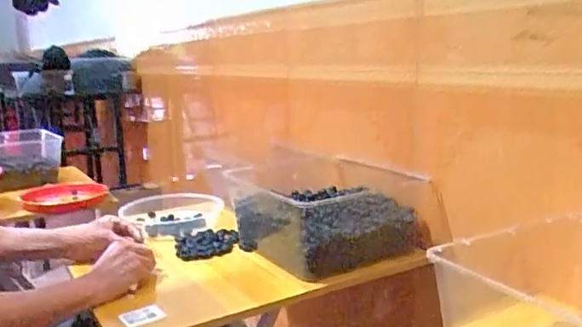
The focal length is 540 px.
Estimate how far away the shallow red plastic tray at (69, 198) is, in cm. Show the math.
Opposite edges: (20, 199), (108, 194)
Physical span ≈ 23.7 cm
Span in the image = √((108 - 20)² + (199 - 194)²) = 88 px
Distance = focal length · physical span / span in the image = 540 · 23.7 / 88 = 145.4 cm
